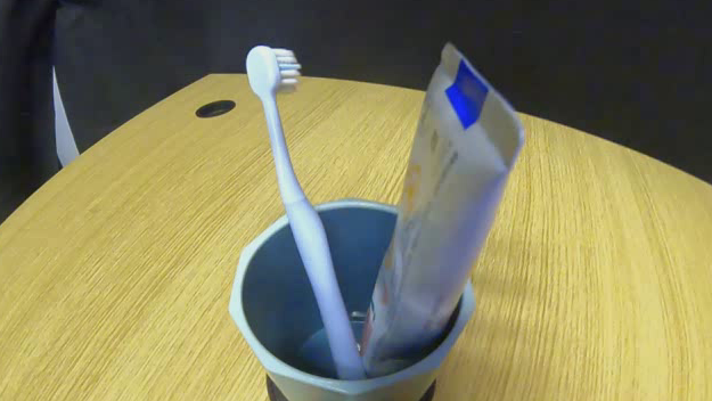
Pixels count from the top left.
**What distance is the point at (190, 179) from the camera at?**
12.8 in

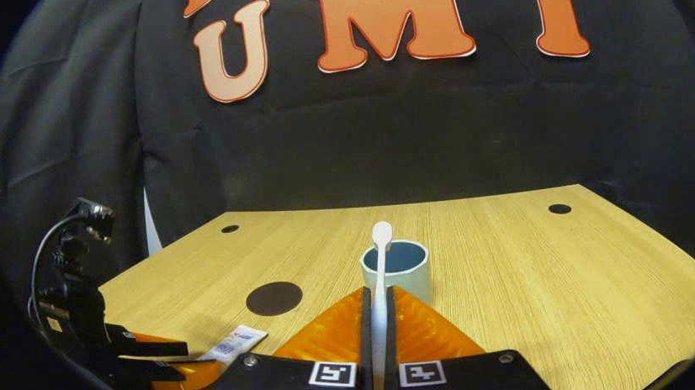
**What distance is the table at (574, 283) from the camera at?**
9.6 in

